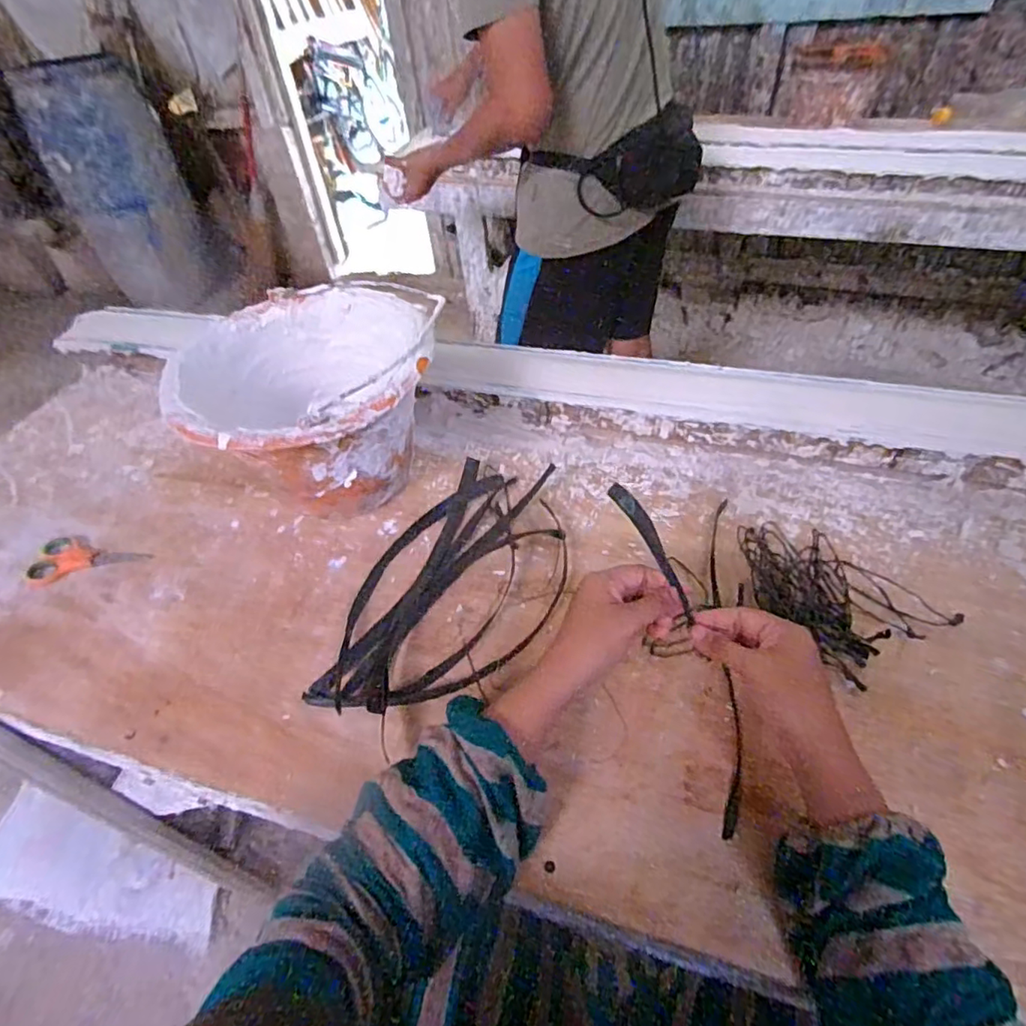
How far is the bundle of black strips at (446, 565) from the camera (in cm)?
55.5
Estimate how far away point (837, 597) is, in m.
0.510
